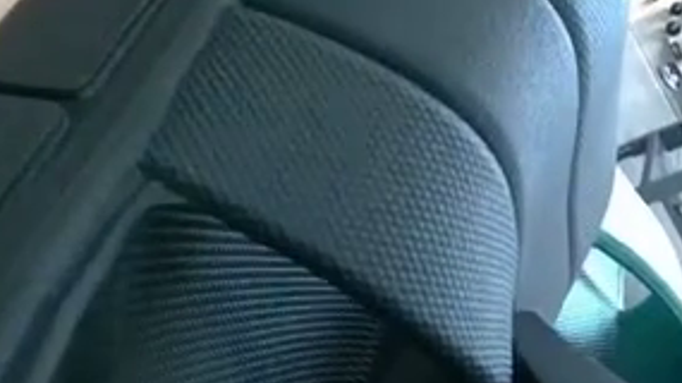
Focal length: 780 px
What depth does the camera see the point at (398,116) at? In centimetres, please. 9.3
Taking depth into account, what's the distance between the point at (25,276) and the point at (501,128)? In centimetres, please. 5.6
What is the depth value of the point at (501,128)? In centimetres, please. 9.6
How far off is the point at (458,53) from whoever took this picture? In centimetres, please. 9.8
Is the point at (25,276) less than 10 cm away from where the picture was taken? yes
How far apart are the point at (458,53) and the point at (410,118) in real space, point to point? In centimetres, please. 1.2
Is the point at (410,118) at less than 20 cm from the camera? yes
